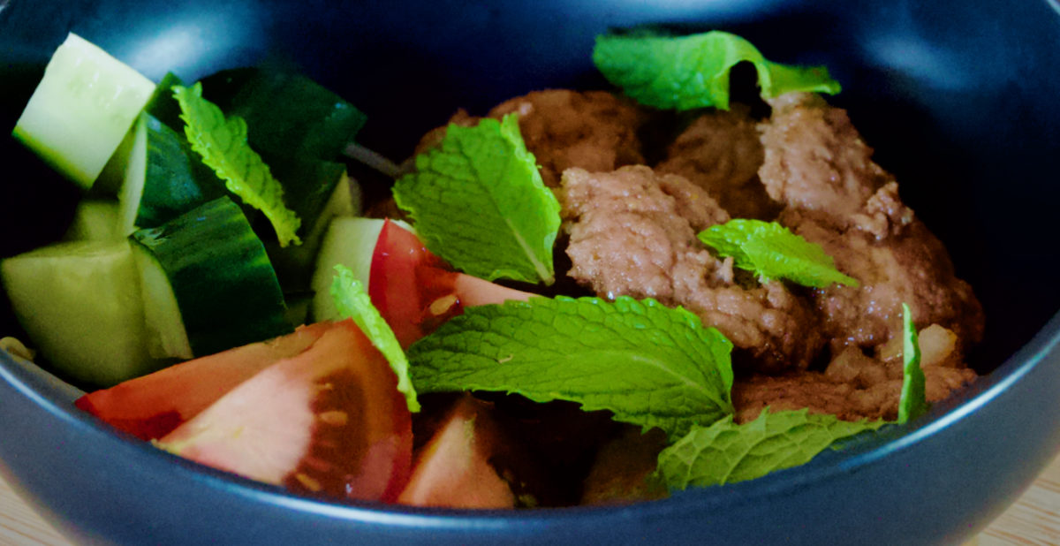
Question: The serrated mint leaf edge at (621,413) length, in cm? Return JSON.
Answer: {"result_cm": 4.8}

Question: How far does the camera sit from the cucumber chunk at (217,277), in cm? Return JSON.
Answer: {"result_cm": 20.8}

